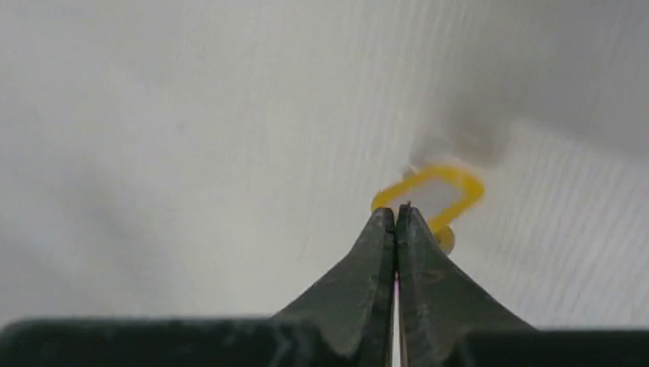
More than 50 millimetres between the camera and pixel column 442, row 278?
yes
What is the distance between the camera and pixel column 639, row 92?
154 millimetres
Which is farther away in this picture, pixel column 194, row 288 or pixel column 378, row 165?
pixel column 194, row 288
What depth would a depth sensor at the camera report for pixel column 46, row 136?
319 millimetres
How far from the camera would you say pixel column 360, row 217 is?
226 millimetres
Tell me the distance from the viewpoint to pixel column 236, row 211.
262 millimetres
